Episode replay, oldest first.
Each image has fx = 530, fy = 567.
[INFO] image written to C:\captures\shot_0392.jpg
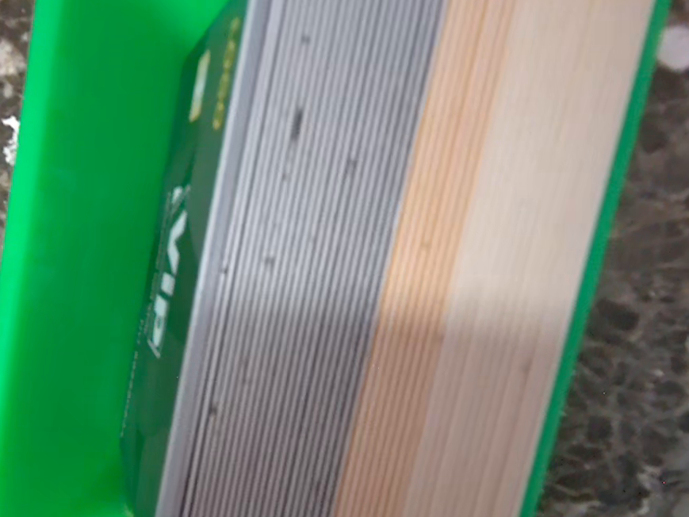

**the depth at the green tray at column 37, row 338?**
Roughly 9.4cm.

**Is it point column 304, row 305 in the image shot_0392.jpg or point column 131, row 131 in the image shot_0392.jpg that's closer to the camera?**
Point column 304, row 305 in the image shot_0392.jpg.

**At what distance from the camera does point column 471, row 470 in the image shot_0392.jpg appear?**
Roughly 7.2cm.

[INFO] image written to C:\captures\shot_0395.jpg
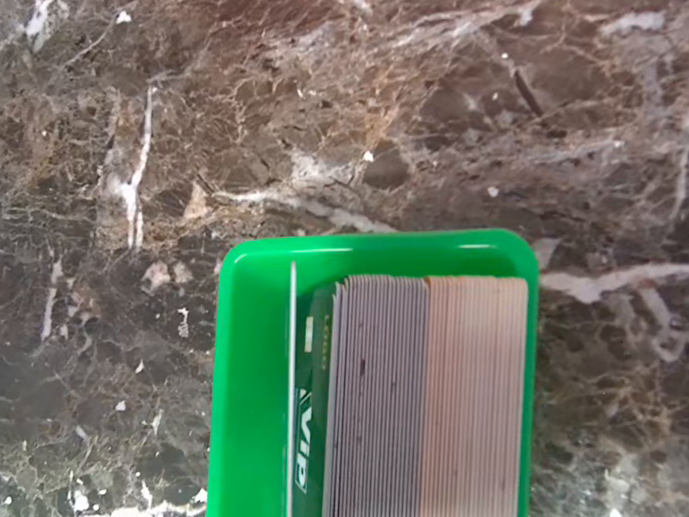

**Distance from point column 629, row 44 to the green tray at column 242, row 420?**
Roughly 16.0cm.

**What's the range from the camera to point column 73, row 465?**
Roughly 23.7cm.

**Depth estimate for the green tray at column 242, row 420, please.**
Roughly 17.0cm.

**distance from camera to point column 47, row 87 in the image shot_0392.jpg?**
Roughly 9.2cm.

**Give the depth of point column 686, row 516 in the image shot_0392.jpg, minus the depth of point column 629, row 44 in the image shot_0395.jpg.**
-7.4cm.

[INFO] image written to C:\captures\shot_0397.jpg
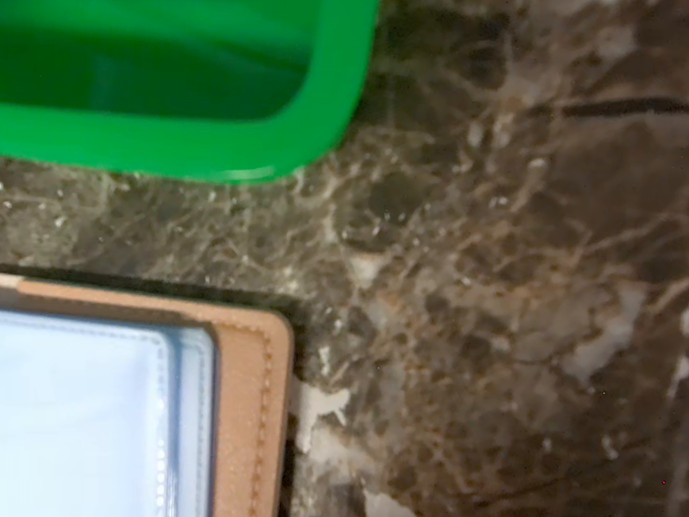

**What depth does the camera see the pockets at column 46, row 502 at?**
Roughly 9.2cm.

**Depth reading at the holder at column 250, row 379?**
Roughly 9.0cm.

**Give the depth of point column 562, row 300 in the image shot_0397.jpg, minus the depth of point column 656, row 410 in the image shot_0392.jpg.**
-2.1cm.

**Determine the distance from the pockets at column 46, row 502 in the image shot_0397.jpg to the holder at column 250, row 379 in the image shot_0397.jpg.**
Roughly 4.8cm.

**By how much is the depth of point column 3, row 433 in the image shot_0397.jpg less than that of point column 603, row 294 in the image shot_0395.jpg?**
7.4cm.

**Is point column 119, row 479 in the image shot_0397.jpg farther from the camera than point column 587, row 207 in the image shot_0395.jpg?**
No.

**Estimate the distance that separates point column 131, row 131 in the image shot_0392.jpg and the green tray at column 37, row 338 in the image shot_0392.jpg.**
Roughly 4.3cm.

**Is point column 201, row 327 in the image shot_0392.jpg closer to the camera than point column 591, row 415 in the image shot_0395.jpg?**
Yes.

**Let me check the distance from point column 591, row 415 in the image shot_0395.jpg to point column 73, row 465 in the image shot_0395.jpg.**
Roughly 22.4cm.

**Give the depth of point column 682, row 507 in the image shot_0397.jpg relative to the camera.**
Roughly 8.3cm.

